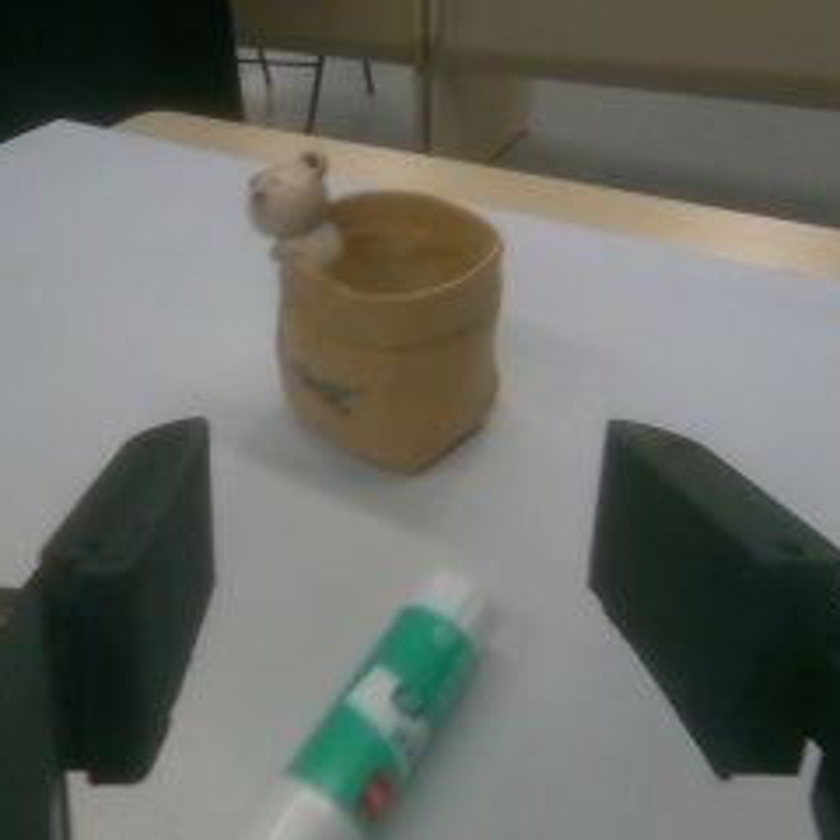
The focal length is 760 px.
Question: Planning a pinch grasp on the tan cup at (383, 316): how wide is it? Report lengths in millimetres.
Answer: 73 mm

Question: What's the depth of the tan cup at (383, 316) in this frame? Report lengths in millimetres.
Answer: 238 mm

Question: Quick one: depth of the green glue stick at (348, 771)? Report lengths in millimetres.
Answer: 174 mm

